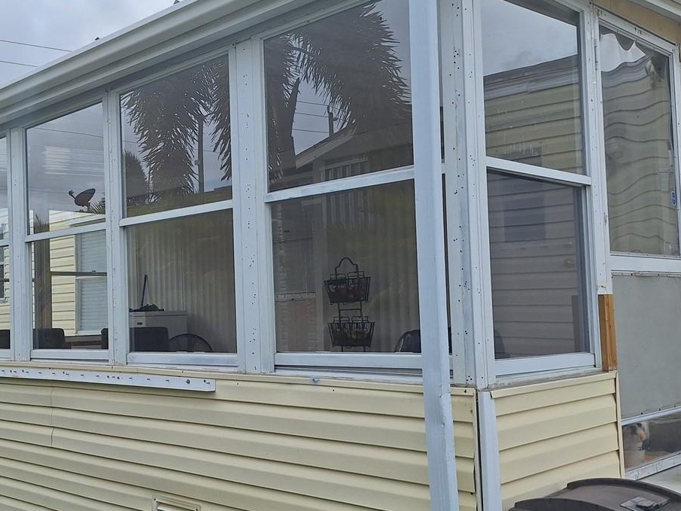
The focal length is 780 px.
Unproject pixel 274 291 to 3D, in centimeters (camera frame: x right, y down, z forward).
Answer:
(-28, 15, 330)

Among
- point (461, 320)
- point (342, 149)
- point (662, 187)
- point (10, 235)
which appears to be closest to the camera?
point (461, 320)

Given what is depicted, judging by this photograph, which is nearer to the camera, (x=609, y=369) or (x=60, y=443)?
(x=609, y=369)

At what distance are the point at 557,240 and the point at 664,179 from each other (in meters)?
1.10

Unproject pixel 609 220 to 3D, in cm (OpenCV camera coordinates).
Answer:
(112, -15, 341)

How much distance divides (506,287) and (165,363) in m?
1.80

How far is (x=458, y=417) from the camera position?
259 centimetres

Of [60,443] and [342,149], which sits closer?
[342,149]

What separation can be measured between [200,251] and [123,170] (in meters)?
0.73

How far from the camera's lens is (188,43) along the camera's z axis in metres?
3.60

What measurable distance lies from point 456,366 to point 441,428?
0.72 ft

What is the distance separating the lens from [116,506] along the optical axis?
12.9ft

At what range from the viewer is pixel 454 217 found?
2.67 m

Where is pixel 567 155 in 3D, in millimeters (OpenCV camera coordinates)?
(909, -403, 3250)

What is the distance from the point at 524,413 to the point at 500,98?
44.7 inches

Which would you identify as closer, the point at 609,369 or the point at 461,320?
the point at 461,320

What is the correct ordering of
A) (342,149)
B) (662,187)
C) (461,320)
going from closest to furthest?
1. (461,320)
2. (342,149)
3. (662,187)

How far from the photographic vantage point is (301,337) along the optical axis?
10.6ft

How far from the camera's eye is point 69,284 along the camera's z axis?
14.6 ft

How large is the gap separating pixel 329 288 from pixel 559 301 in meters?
0.90

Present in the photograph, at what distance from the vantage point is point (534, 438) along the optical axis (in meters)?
2.81

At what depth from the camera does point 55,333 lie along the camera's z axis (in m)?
4.53

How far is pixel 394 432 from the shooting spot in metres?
2.76
